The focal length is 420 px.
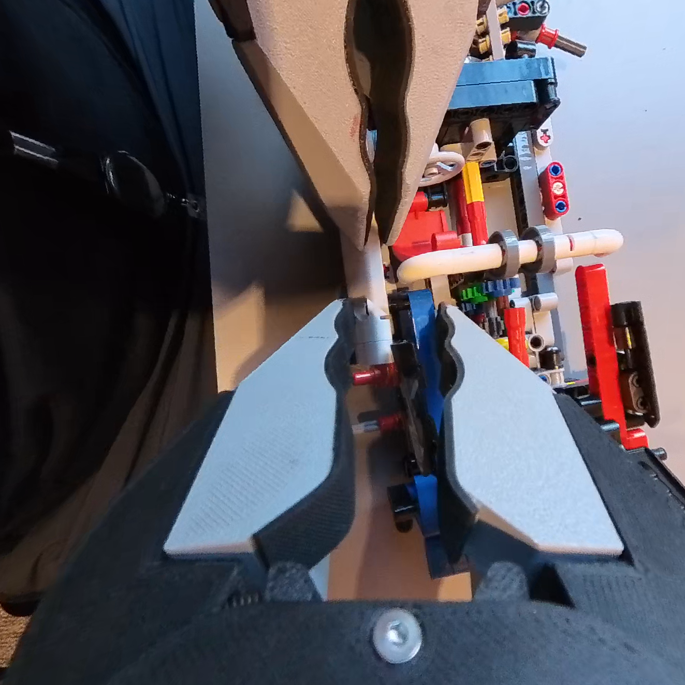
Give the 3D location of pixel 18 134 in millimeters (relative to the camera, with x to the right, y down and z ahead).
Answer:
(-110, -72, 164)

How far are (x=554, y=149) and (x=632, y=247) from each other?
62mm

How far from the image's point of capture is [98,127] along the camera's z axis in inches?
7.60

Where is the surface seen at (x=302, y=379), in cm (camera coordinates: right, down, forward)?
(-0.8, 0.9, 10.0)

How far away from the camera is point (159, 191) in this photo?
0.681ft

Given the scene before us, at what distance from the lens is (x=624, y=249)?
7.48 inches

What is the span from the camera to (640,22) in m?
0.191

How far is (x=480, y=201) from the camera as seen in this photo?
0.161 meters

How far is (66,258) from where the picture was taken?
187mm

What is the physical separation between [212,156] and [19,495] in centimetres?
16.8

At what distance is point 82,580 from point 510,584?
6.0cm

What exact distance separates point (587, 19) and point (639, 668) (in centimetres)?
26.1

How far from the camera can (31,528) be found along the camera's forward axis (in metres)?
0.232

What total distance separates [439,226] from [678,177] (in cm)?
14.2

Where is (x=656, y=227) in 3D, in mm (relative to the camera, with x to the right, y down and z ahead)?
(158, -57, 190)

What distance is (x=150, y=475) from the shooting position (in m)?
0.079

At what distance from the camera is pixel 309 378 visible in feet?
0.328

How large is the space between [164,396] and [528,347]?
19.0 cm
